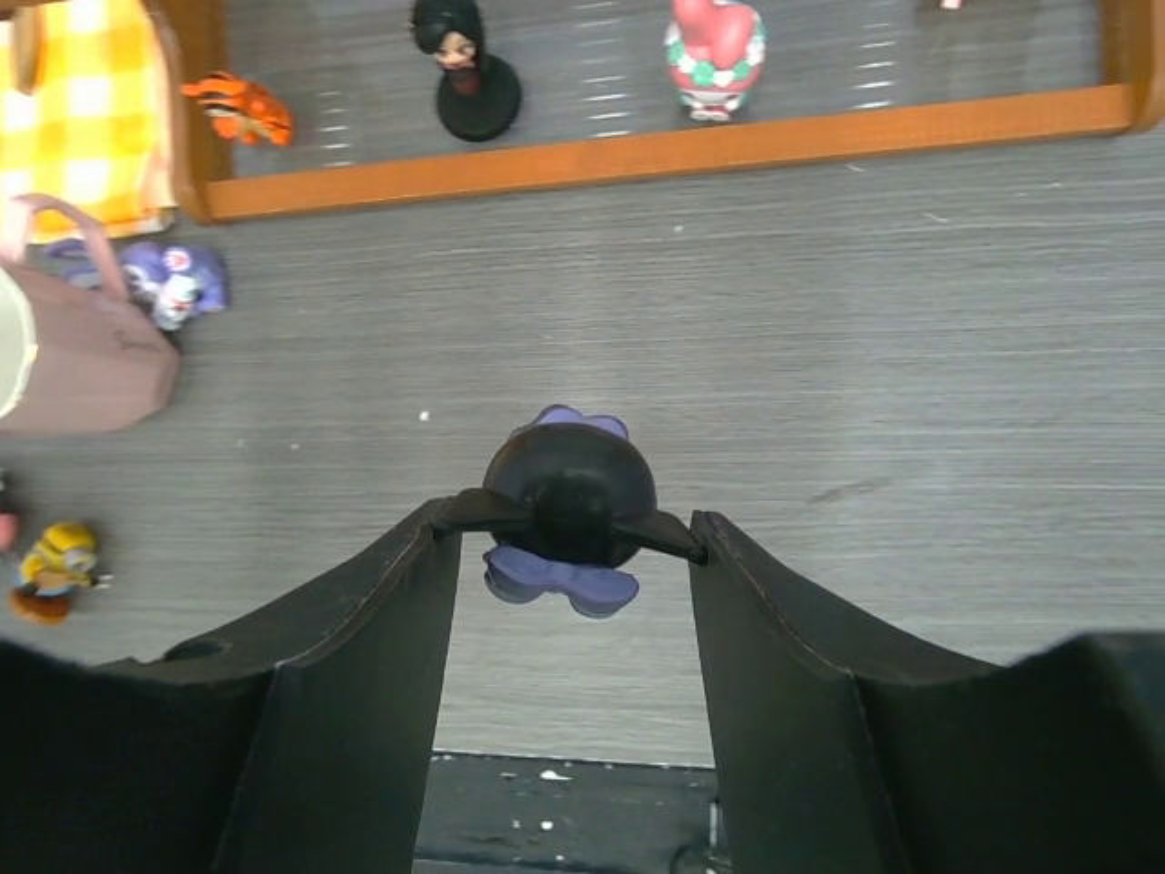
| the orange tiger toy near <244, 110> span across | 1.2 inches |
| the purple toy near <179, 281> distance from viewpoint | 15.0 inches |
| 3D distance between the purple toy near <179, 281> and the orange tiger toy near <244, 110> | 3.8 inches |
